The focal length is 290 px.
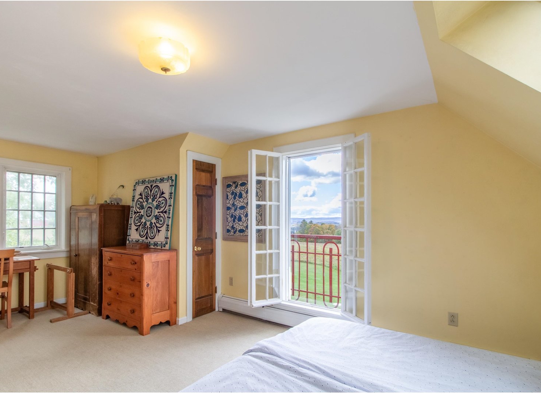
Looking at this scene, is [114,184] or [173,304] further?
[114,184]

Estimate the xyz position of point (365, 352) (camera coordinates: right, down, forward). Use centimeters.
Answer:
(55, 86, 172)

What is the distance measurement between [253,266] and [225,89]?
1991 millimetres

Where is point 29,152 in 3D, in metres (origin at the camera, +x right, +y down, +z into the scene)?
(-3.58, -0.75, 4.23)

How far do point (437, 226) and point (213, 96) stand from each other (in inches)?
91.1

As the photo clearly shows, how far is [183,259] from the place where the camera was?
147 inches

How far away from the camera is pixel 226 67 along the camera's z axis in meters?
2.05

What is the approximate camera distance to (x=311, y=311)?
135 inches

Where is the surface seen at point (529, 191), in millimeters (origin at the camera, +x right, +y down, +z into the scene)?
(1996, -87, 2318)

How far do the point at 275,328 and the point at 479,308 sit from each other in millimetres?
2081

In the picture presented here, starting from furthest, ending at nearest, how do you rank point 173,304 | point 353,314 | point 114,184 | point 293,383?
1. point 114,184
2. point 173,304
3. point 353,314
4. point 293,383

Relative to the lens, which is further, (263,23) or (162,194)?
(162,194)

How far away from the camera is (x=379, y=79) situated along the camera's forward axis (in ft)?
7.36

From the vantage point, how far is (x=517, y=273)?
2352 millimetres

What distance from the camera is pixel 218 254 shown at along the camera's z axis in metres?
4.27

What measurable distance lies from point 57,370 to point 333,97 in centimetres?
338

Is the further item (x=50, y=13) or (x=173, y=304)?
(x=173, y=304)

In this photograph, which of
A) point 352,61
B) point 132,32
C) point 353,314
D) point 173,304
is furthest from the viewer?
point 173,304

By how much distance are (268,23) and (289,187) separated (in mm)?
2431

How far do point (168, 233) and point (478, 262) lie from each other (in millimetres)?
3308

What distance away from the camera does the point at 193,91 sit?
2461 millimetres

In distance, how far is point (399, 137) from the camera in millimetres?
2884

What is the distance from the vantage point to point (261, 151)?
140 inches
